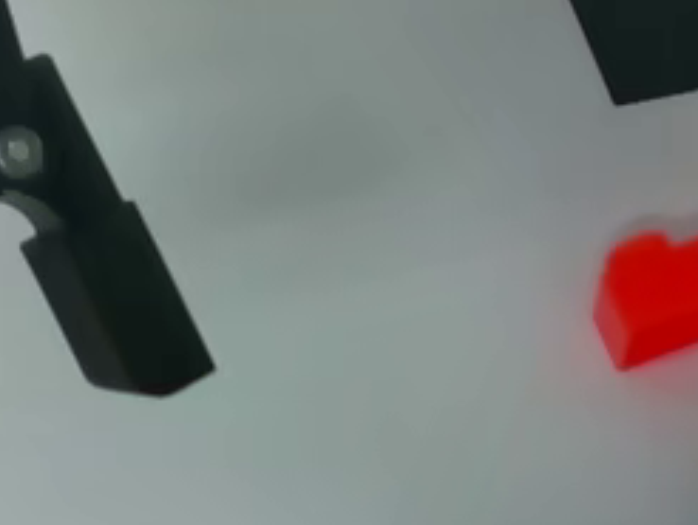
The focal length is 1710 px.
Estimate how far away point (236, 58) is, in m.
0.270
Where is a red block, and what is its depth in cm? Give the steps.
Position in the image: (668, 290)
Opposite edges: (642, 237), (681, 347)
Size in the image = √((681 − 642)² + (347 − 237)²) = 117 px
Physical size ≈ 1.6 cm
Depth = focal length × physical size ÷ size in the image = 1710 × 1.6 ÷ 117 = 23.4 cm
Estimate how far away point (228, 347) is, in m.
0.252
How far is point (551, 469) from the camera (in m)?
0.238
